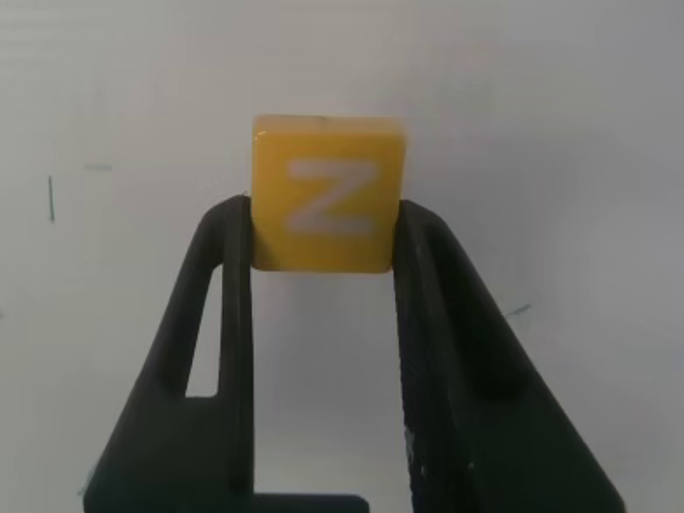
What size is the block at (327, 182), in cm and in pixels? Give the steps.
Real size ≈ 3.3 cm
Endpoints: (325, 270), (329, 117)
Size in pixels = sqrt((329 - 325)^2 + (270 - 117)^2) = 153 px
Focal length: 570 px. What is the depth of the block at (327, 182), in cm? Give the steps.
Depth = focal length * real size / size in pixels = 570 * 3.3 / 153 = 12.3 cm
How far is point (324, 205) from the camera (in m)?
0.119
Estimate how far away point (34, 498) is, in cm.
21.7
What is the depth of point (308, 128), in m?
0.114
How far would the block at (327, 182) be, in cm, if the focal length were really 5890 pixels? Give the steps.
Depth = focal length * real size / size in pixels = 5890 * 3.3 / 153 = 127.0 cm
